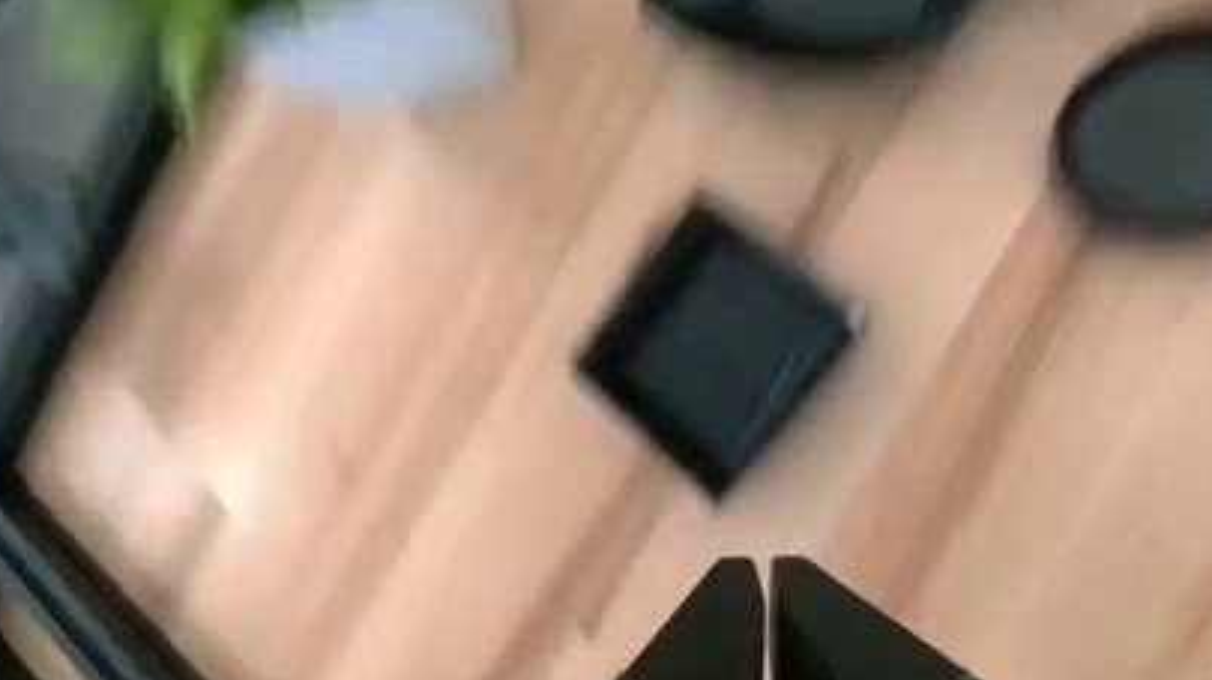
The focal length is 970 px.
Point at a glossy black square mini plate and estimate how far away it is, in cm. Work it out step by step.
Pixel: (722, 340)
Endpoints: (643, 430), (782, 258)
Size in the image = sqrt((782 - 643)^2 + (430 - 258)^2) = 221 px
Physical size ≈ 6.1 cm
Depth = focal length * physical size / size in the image = 970 * 6.1 / 221 = 26.8 cm
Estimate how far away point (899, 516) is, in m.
0.255
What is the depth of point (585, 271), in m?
0.300
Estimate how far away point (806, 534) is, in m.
0.264
